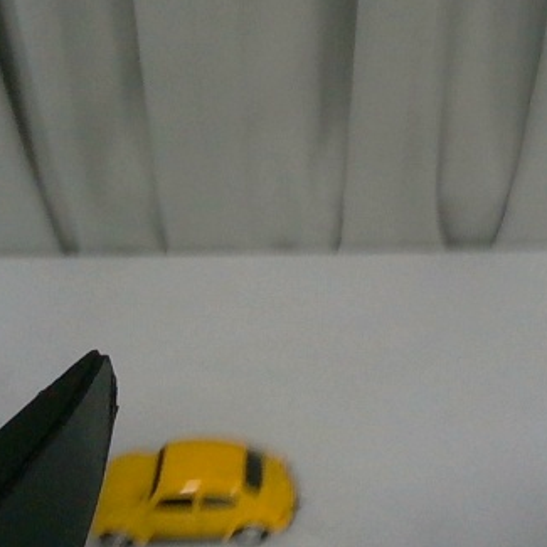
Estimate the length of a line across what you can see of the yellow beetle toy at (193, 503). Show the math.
Actual span ≈ 4.9 cm
Opposite edges: (189, 439), (196, 538)
Span in pixels = sqrt((196 - 189)^2 + (538 - 439)^2) = 99 px
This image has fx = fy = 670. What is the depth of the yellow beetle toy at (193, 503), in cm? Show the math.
Distance from the camera = focal length * actual span / span in pixels = 670 * 4.9 / 99 = 33.2 cm
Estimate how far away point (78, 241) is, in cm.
56.4
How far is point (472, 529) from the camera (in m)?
0.35
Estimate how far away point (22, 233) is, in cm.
56.2
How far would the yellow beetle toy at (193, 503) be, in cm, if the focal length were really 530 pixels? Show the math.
Distance from the camera = focal length * actual span / span in pixels = 530 * 4.9 / 99 = 26.2 cm
